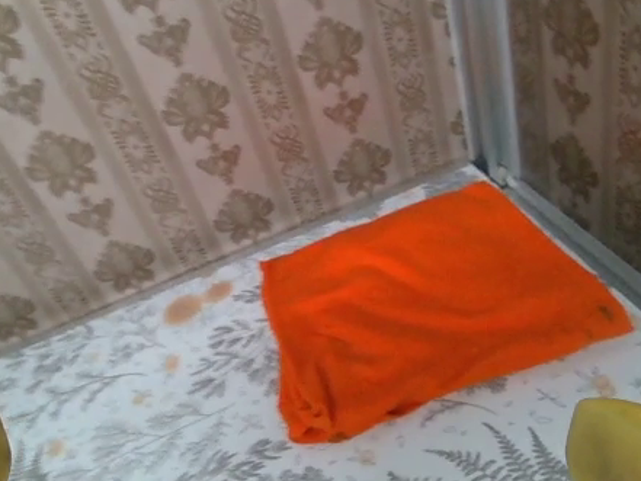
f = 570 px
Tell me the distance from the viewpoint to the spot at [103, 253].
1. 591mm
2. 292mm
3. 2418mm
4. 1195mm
1.
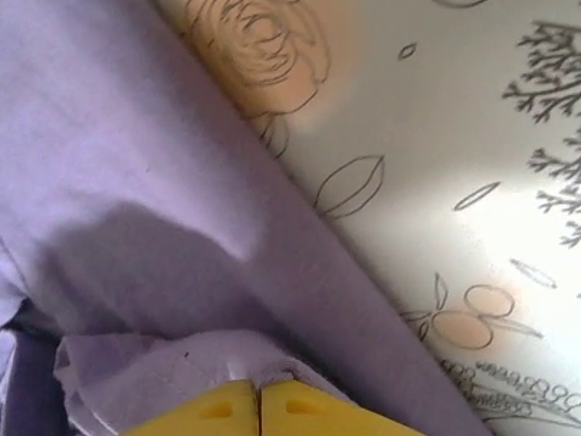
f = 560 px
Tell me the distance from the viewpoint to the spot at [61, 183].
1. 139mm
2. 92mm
1.
